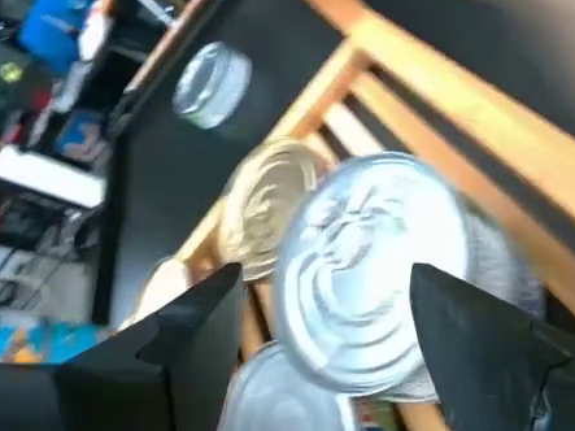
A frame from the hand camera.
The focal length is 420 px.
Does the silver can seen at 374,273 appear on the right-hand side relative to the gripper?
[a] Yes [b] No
a
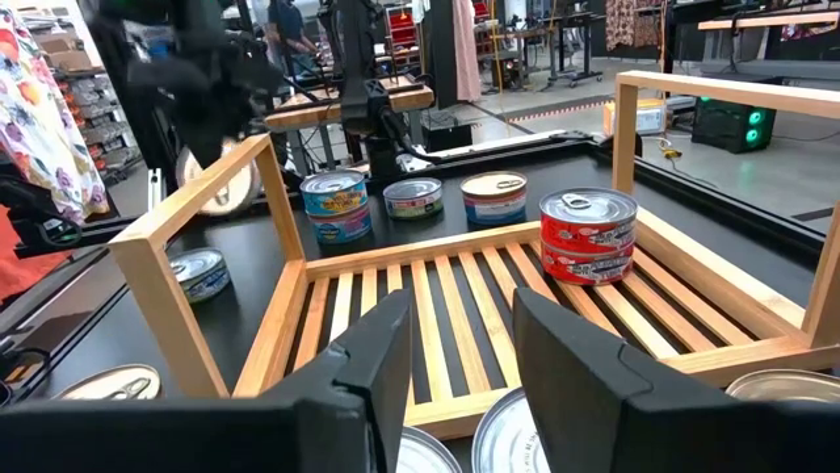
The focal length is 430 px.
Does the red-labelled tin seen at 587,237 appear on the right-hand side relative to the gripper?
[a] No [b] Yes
b
